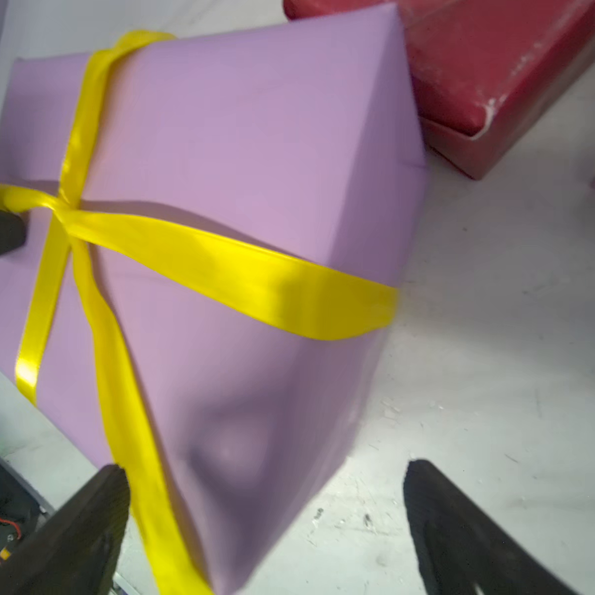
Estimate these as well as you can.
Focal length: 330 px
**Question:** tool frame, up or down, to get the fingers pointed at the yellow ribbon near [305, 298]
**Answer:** up

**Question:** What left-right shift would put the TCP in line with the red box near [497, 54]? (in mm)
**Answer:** right: 91 mm

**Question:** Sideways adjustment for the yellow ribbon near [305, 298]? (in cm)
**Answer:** right: 1.2 cm

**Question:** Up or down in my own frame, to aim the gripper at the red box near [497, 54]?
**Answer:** up

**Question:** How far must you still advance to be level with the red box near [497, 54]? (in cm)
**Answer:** 9.2 cm

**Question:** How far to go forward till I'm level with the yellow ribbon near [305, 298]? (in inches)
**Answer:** 0.8 in

